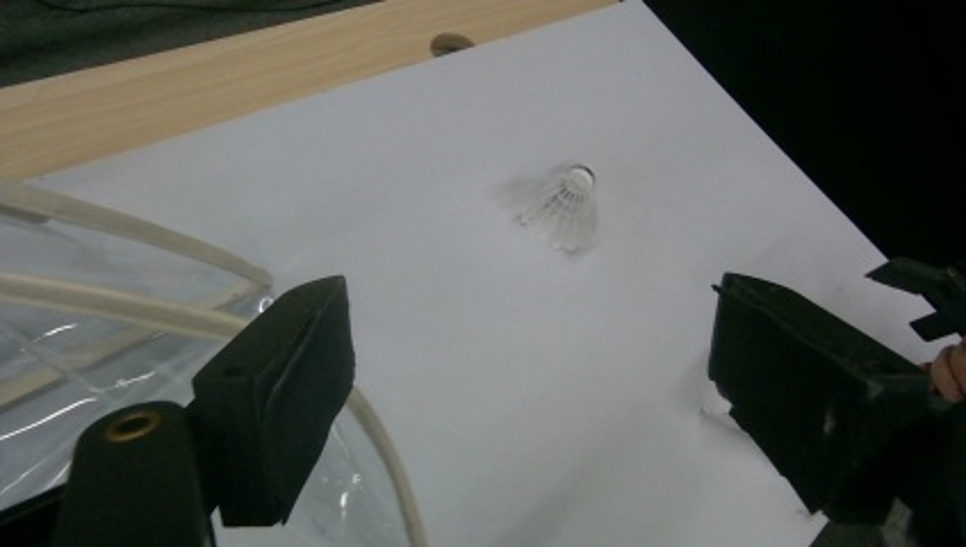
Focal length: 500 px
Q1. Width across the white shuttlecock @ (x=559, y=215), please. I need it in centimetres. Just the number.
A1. 5.7

